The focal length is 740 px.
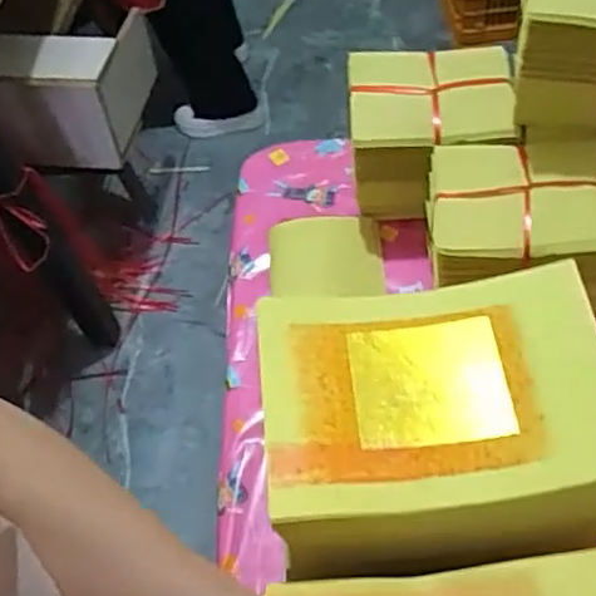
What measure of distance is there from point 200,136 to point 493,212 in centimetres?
143.3

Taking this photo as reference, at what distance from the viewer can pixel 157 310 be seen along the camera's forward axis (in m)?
1.704

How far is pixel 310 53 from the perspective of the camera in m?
2.062

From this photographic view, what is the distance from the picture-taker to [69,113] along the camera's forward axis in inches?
56.41

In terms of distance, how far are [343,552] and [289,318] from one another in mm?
160

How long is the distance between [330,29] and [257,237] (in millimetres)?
1520

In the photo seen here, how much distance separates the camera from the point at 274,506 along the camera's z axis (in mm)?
434

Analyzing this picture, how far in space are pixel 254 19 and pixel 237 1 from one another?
118 mm

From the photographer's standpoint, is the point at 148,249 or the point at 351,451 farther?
the point at 148,249

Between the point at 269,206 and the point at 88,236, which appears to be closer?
the point at 269,206

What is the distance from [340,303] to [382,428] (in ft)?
0.331

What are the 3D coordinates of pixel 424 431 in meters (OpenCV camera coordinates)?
(0.082, 0.086, 0.471)

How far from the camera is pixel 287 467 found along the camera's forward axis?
447 millimetres

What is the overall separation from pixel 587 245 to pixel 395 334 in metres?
0.202

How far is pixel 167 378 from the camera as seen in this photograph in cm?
156.3

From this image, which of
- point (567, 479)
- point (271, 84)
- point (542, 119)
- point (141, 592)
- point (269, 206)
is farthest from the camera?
point (271, 84)

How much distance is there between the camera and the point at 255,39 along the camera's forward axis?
2.096m

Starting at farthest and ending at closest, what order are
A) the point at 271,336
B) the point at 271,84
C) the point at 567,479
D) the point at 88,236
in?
1. the point at 271,84
2. the point at 88,236
3. the point at 271,336
4. the point at 567,479

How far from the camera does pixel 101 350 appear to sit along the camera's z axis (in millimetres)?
1670

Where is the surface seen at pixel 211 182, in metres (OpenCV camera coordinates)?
(-0.218, -0.294, 1.908)

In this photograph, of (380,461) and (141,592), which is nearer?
(141,592)

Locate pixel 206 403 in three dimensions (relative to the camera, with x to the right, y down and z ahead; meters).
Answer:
(-0.183, 0.213, 1.507)

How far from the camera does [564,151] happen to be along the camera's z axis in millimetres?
635
